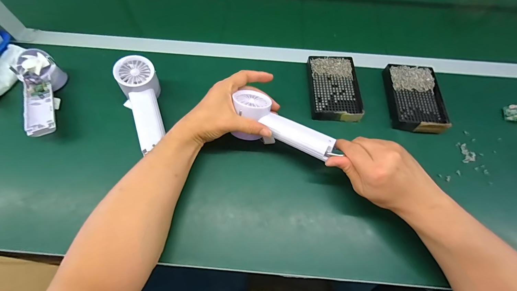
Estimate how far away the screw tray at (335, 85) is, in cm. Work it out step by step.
Edge pixels: (335, 56), (335, 121)
Real size ≈ 12.4 cm
Size in the image = 121 - 56 = 65 px
Focal length ≈ 240 px
Distance from the camera = focal length · real size / size in the image = 240 · 12.4 / 65 = 45.8 cm
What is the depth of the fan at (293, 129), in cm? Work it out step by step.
Edge pixels: (232, 94), (342, 155)
Real size ≈ 19.2 cm
Size in the image = √((342 - 232)² + (155 - 94)²) = 126 px
Distance from the camera = focal length · real size / size in the image = 240 · 19.2 / 126 = 36.6 cm
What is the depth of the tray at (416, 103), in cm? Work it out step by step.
Edge pixels: (388, 64), (449, 127)
Real size ≈ 16.6 cm
Size in the image = √((449 - 388)² + (127 - 64)²) = 88 px
Distance from the camera = focal length · real size / size in the image = 240 · 16.6 / 88 = 45.3 cm
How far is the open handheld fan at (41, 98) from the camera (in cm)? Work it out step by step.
Edge pixels: (33, 48), (52, 132)
Real size ≈ 15.5 cm
Size in the image = √((52 - 33)² + (132 - 48)²) = 86 px
Distance from the camera = focal length · real size / size in the image = 240 · 15.5 / 86 = 43.3 cm
